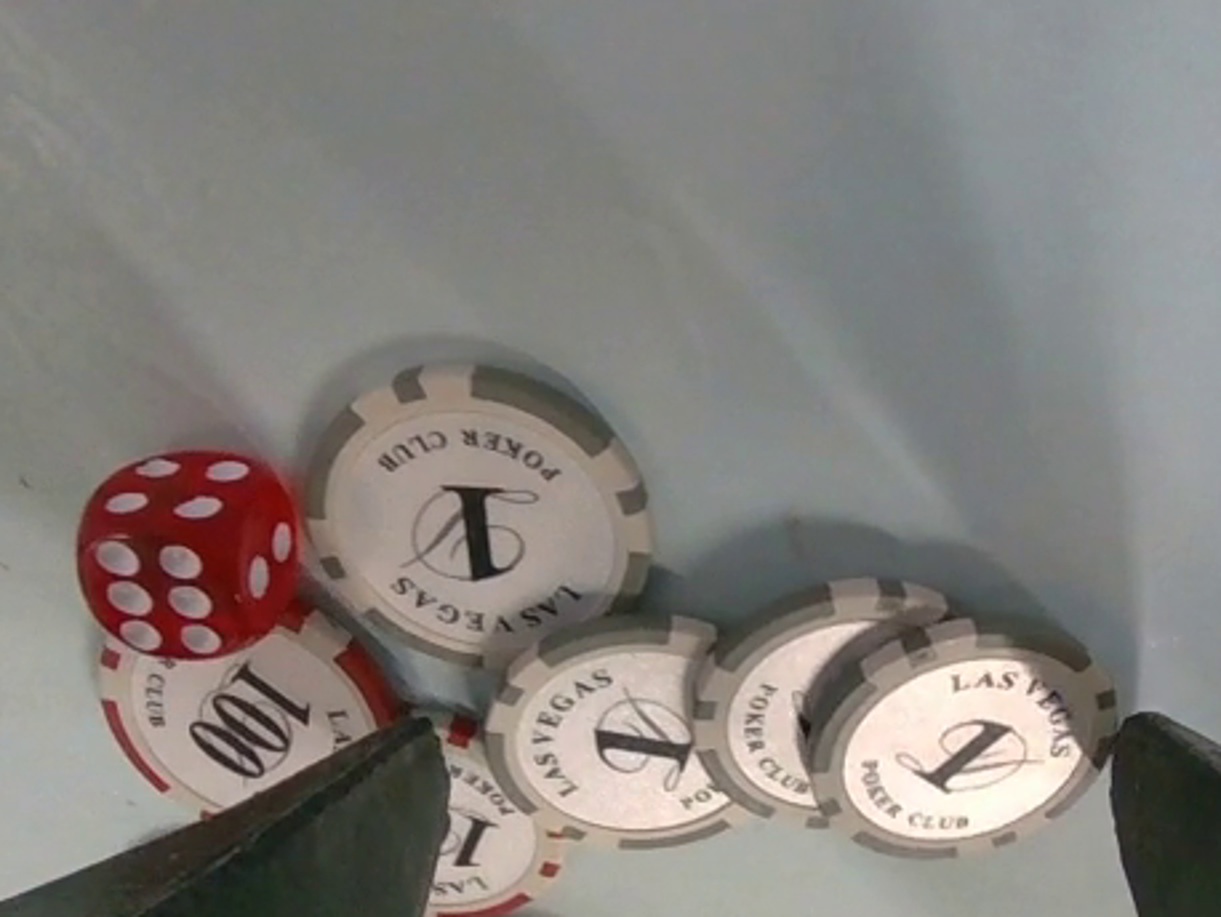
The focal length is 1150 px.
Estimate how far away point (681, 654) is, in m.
0.14
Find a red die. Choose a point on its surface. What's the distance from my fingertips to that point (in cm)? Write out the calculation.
Where the fingertips would meet: at (772, 745), depth ≈ 14.9 cm
Red die: at (190, 518), depth ≈ 12.0 cm
Forward = object depth - fingertip depth = 12.0 - 14.9 = -2.9 cm
Right of the fingertips ≈ -6.1 cm
Down from the fingertips ≈ -2.7 cm
Total distance = sqrt(forward^2 + right^2 + down^2) = sqrt((-2.9)^2 + (-6.1)^2 + (-2.7)^2) = 7.3 cm
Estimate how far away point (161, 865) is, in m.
0.10
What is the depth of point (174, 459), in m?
0.13
